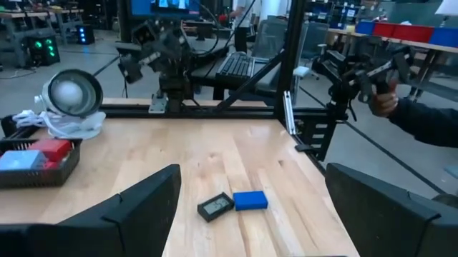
In the photo, the dark flat rectangle near (215, 207) is found to the left of the gripper.
The forward distance from the fingertips along the approach axis to the blue flat rectangle near (250, 201) is 0.268 m.
Along the gripper's pointing direction, the dark flat rectangle near (215, 207) lies ahead of the fingertips by 0.250 m.
